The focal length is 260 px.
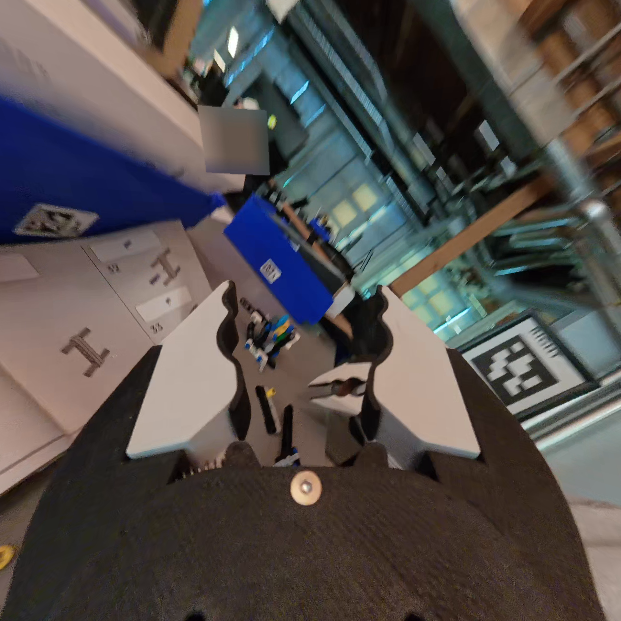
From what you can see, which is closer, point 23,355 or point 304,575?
point 304,575

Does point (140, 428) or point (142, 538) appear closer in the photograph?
point (142, 538)

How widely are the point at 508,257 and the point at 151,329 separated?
462.2 cm

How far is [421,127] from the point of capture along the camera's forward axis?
4112mm

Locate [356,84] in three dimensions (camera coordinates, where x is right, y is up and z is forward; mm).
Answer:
(812, 3950, 4556)

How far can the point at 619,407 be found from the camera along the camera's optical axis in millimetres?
2115

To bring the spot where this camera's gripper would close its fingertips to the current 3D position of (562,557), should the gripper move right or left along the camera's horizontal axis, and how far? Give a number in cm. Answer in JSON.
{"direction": "right", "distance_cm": 4.4}

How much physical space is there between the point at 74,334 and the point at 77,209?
0.086 m

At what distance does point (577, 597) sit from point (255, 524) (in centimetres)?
5.3

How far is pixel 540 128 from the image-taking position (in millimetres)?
2037

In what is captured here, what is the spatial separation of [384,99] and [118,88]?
5.321 metres

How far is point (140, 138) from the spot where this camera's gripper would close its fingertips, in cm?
13.9

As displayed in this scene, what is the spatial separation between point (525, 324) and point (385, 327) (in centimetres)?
85.8

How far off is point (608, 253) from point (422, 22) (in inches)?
126.15

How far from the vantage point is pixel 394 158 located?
4991mm

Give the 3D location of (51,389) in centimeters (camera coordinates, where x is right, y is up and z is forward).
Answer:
(-14.1, -4.3, 14.2)

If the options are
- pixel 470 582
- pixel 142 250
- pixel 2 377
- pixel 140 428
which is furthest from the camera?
pixel 142 250

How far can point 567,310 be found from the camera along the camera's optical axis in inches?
110.61

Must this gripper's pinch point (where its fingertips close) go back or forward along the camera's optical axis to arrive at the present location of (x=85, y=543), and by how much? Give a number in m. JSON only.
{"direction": "back", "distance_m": 0.106}

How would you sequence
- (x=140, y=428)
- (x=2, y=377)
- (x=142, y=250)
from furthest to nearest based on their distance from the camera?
(x=142, y=250), (x=2, y=377), (x=140, y=428)

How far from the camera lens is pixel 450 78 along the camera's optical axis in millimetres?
3204

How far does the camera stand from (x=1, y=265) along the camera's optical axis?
15.7 centimetres

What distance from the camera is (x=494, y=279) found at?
4085 millimetres

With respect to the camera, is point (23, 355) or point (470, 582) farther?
point (23, 355)

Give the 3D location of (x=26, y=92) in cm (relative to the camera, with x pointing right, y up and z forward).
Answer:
(-12.4, 9.5, 11.4)

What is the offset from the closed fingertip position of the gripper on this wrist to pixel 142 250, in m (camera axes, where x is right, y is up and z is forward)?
(-0.151, 0.040, 0.082)

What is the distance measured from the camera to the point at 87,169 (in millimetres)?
154
